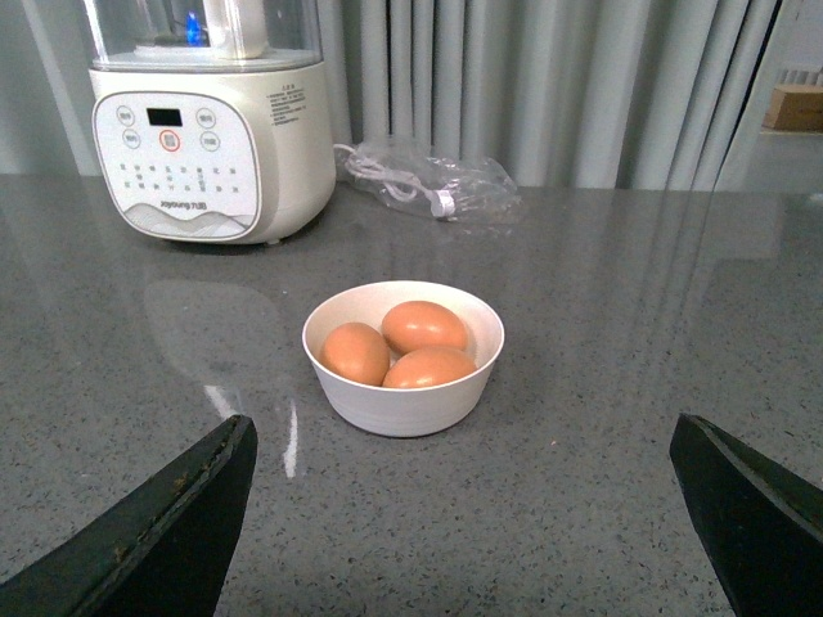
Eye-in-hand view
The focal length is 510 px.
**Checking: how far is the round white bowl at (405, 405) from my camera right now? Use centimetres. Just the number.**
26.2

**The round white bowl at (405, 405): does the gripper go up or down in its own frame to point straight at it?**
down

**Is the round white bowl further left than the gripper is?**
Yes.

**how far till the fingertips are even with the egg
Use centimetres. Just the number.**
19.8

